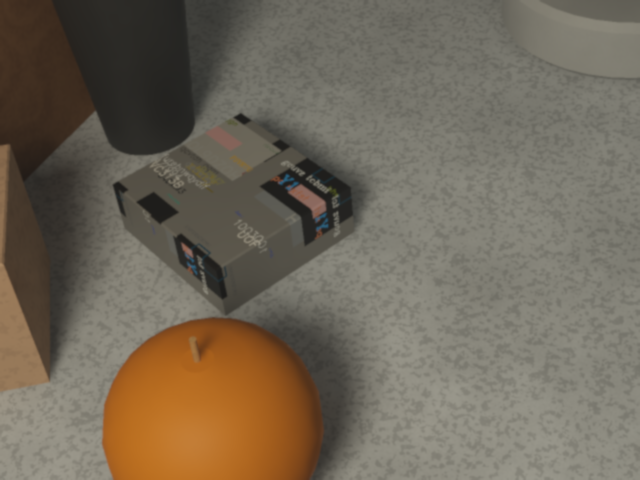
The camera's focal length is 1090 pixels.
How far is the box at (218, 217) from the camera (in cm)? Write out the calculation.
Physical size ≈ 8.3 cm
Edge pixels: (158, 257), (308, 158)
Apparent size = √((308 - 158)² + (257 - 158)²) = 180 px
Depth = focal length × physical size / apparent size = 1090 × 8.3 / 180 = 50.3 cm
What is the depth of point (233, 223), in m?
0.477
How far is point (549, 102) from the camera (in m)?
0.570
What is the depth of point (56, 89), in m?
0.563
